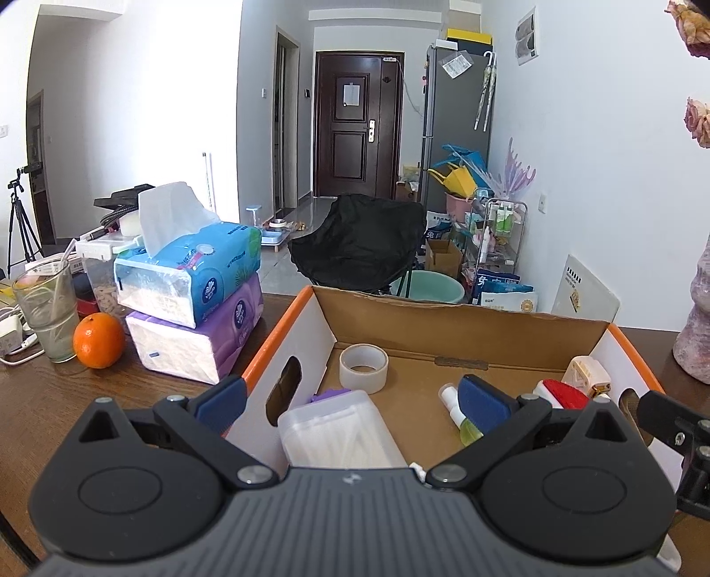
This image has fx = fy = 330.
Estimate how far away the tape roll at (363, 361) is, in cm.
28.2
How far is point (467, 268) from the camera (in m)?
1.905
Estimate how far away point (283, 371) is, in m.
0.236
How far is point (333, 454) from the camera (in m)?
0.177
